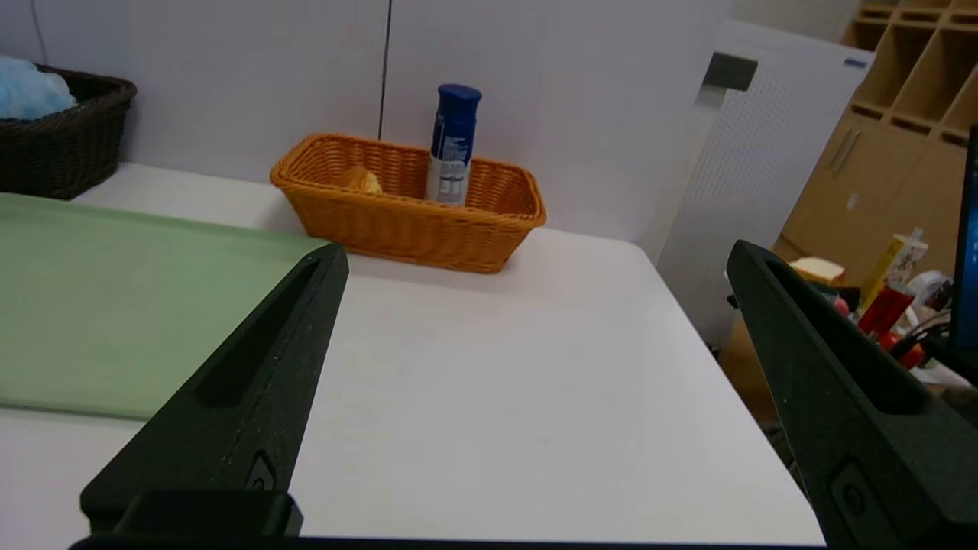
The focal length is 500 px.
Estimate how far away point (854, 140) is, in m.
2.031
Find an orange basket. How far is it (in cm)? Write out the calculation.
Location: (408, 213)
Edge pixels: (270, 180), (538, 226)
Size in pixels = √((538 − 270)² + (226 − 180)²) = 272 px
Actual size ≈ 27.2 cm
Distance = focal length × actual size / size in pixels = 500 × 27.2 / 272 = 50.0 cm
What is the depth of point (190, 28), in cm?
58.5
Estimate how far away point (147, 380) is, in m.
0.338
